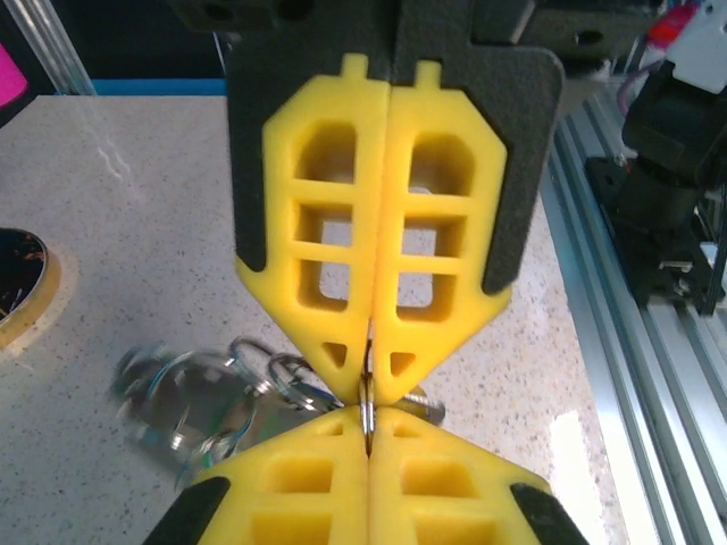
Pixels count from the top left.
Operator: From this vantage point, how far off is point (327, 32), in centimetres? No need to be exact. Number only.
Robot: 7
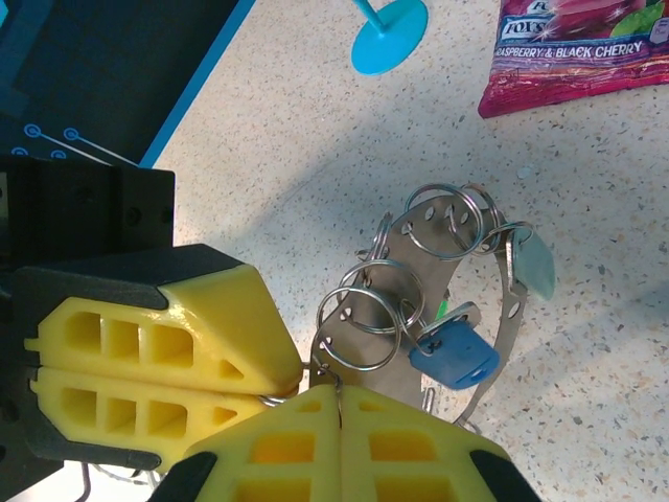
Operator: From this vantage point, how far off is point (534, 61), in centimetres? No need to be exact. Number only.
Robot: 23
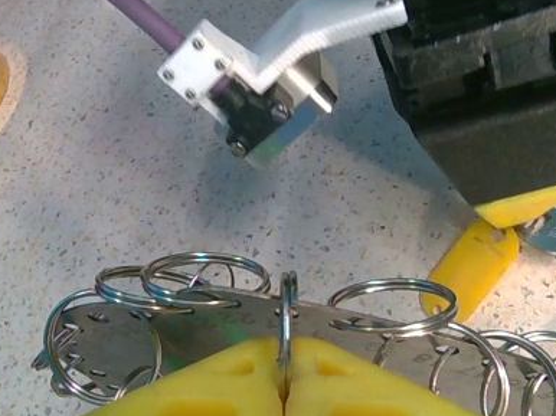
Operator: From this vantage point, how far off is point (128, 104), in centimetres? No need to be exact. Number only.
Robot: 36
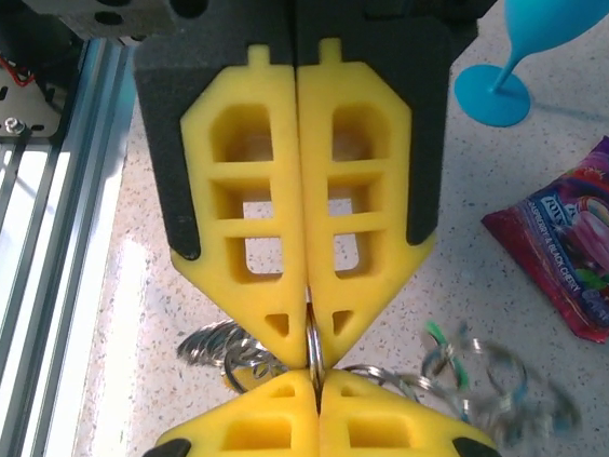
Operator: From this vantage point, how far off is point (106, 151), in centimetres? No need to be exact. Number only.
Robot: 37
